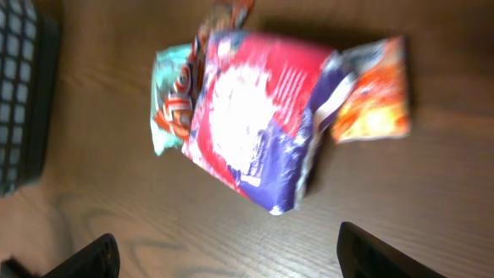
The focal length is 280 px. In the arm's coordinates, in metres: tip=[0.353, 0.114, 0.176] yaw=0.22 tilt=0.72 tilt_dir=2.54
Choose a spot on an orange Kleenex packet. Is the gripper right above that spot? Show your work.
Orange Kleenex packet: pixel (372, 118)
Going straight down, the gripper lands at: (324, 202)
Offset right in the image ≈ 0.043 m
Offset up in the image ≈ 0.067 m
Image right, in the arm's axes = (cos(yaw), sin(yaw)) = (cos(0.22), sin(0.22)) = (0.976, 0.218)
Image up, in the arm's axes = (-sin(yaw), cos(yaw)) = (-0.218, 0.976)
Move = offset right · image right + offset up · image up = 0.043 · (0.976, 0.218) + 0.067 · (-0.218, 0.976) = (0.027, 0.075) m
Target = tip + move = (0.353, 0.114) + (0.027, 0.075) = (0.380, 0.189) m
Length of the move = √(0.027² + 0.075²) = 0.080 m
Lined up (within 0.02 m)? 0.080 ≥ 0.02, so no
